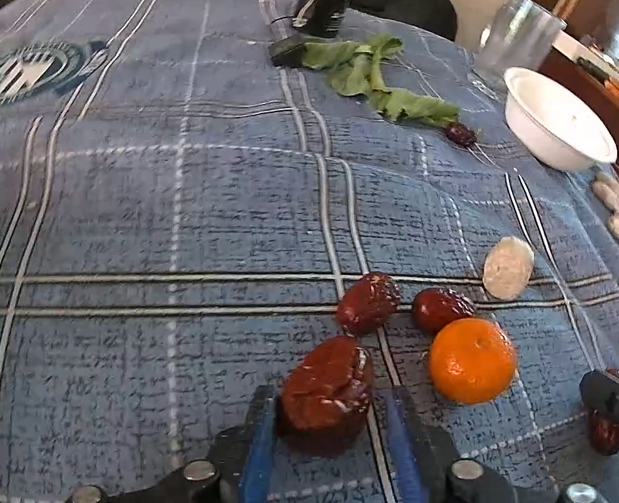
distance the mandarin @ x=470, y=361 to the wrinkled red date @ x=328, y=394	2.4 in
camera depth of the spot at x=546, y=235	9.6 in
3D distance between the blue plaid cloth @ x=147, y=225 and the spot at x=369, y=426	5.0 in
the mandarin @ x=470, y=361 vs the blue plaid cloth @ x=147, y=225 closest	the mandarin
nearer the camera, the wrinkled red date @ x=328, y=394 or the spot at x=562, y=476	the wrinkled red date @ x=328, y=394
